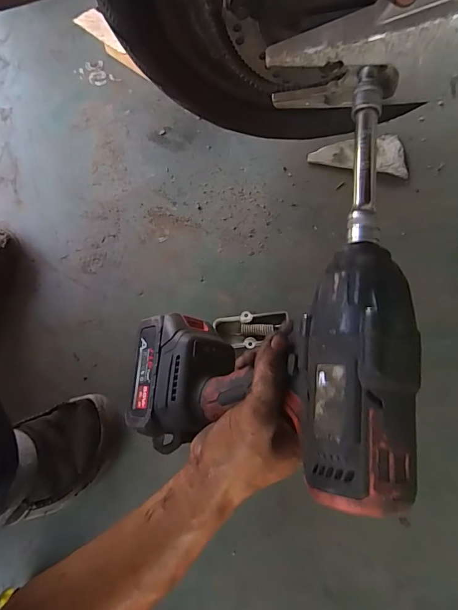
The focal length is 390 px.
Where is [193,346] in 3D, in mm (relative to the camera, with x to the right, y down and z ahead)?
(-32, 37, 349)

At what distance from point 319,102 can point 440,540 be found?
19.39 inches

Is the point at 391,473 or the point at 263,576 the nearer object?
the point at 391,473

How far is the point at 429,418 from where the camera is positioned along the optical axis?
500 mm

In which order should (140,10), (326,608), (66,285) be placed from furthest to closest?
(66,285), (326,608), (140,10)

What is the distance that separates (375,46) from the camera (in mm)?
277

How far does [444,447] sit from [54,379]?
1.644 ft

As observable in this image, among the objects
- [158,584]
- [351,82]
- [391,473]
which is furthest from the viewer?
[351,82]

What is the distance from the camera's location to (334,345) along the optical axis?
23.5 centimetres

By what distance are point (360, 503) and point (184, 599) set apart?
0.346 m

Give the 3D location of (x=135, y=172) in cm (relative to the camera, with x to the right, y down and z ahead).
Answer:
(-14.2, -20.1, 58.9)

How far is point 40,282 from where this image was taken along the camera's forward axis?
1.789 feet

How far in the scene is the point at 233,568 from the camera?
0.449 meters

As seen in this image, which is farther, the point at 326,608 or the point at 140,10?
the point at 326,608

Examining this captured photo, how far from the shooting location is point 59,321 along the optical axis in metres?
0.527

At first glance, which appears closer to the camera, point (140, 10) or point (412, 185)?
point (140, 10)

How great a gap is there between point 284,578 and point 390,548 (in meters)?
0.127

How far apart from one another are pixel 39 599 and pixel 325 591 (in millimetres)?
306

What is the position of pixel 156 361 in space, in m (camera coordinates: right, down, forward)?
(-0.067, 0.053, 0.363)

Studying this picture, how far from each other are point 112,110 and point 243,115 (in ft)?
0.811

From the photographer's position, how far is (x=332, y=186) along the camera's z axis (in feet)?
1.902

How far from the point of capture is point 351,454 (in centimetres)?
21.8

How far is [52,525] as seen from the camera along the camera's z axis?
0.466 m
